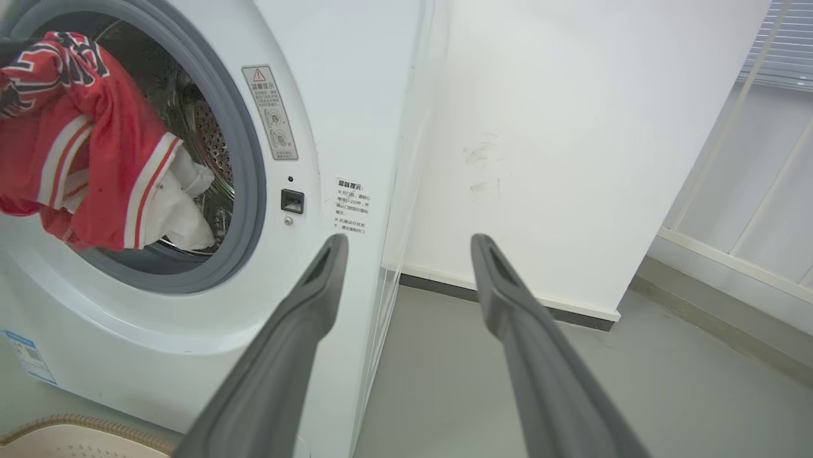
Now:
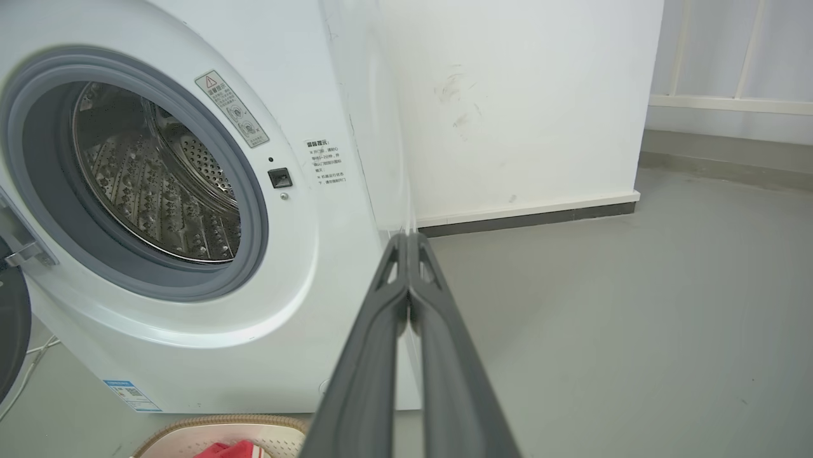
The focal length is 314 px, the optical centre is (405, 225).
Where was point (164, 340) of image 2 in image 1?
[89, 316]
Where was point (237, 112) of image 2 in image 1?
[275, 118]
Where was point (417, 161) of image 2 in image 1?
[423, 209]
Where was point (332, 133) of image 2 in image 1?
[371, 182]
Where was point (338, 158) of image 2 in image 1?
[366, 208]
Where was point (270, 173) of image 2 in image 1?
[284, 192]
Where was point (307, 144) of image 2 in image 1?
[339, 181]
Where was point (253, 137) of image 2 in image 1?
[280, 149]
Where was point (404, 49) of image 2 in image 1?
[450, 102]
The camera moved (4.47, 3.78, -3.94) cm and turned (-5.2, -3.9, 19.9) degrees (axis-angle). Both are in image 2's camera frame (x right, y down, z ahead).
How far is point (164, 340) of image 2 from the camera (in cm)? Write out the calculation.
In image 1: (89, 316)
Lens distortion: too large to triangulate
Depth by eye ≈ 50.1 cm
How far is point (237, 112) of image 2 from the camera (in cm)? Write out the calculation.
In image 1: (275, 118)
Lens distortion: small
Corrected for the turn = (275, 118) rotated by (5.2, 3.9, -19.9) degrees = (263, 137)
Parallax in x = 263 - 237 = 26 px
Pixels from centre = 263 - 405 = -142 px
Depth = (focal length × move right - pixels from centre × move ahead) / parallax = (314 × 4.47 - (-142) × (-3.94)) / 26 = (1403.58 - 559.48) / 26 = 844.1 / 26 = 32.5 cm
